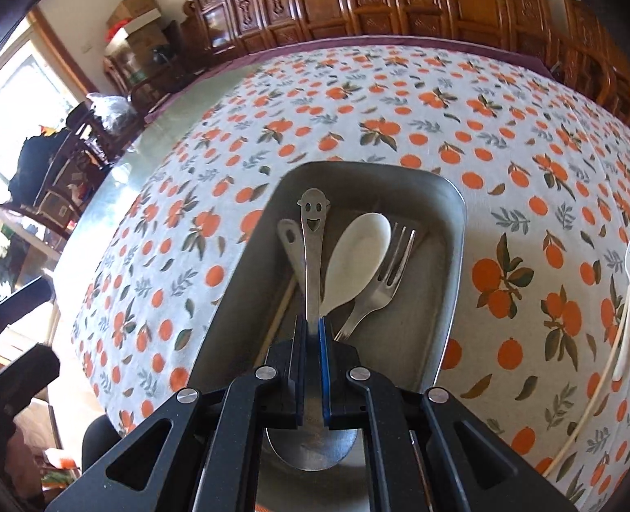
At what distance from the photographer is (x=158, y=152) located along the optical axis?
0.422m

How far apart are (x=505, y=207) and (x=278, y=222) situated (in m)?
0.189

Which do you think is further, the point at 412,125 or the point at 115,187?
the point at 115,187

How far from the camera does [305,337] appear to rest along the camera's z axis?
0.104m

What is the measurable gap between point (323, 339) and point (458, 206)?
0.346 feet

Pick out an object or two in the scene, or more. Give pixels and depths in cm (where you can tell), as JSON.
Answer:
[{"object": "tray", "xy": [452, 273]}, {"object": "smiley spoon", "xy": [312, 248], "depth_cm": 13.9}]

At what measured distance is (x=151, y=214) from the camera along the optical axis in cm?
30.7

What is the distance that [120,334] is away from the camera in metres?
0.222

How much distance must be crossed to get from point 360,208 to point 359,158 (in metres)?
0.071

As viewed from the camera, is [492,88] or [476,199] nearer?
[476,199]

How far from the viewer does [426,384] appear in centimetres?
12.9

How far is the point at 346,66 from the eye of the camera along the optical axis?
36.5 centimetres

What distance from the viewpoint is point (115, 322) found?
0.767ft

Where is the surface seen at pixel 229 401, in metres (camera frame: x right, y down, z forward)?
(-0.025, 0.043, 0.063)

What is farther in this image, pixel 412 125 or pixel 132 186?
pixel 132 186

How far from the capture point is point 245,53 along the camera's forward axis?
1.094m

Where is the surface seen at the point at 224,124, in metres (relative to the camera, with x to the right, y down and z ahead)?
(-0.154, -0.226, 0.369)

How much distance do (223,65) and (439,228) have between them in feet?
5.216
